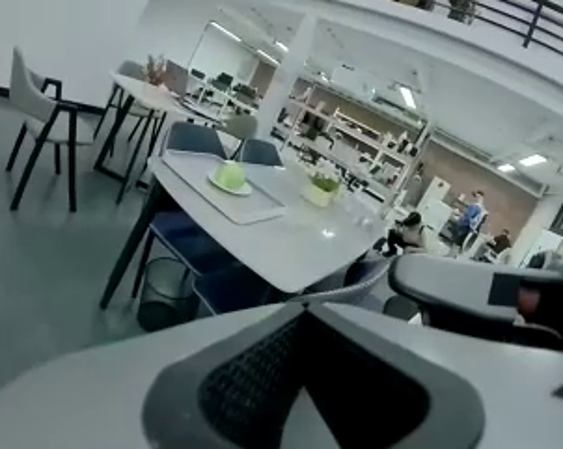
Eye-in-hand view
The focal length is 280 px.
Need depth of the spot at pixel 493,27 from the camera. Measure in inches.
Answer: 90.0 in
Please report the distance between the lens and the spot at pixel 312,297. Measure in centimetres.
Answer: 65.8 cm
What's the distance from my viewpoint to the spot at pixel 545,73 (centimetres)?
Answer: 191.4 cm
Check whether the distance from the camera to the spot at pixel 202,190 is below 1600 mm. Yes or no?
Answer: yes
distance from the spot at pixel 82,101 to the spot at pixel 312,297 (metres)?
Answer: 3.528 m
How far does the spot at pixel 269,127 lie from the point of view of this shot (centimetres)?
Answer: 382.6 cm
